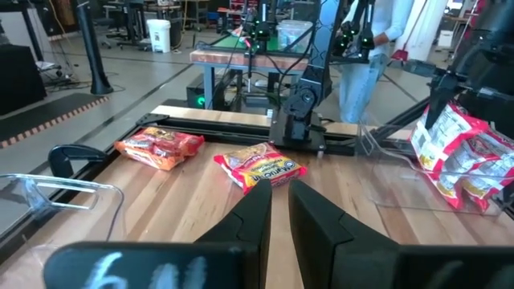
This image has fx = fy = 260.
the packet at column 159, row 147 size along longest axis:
14 cm
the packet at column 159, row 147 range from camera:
50 cm
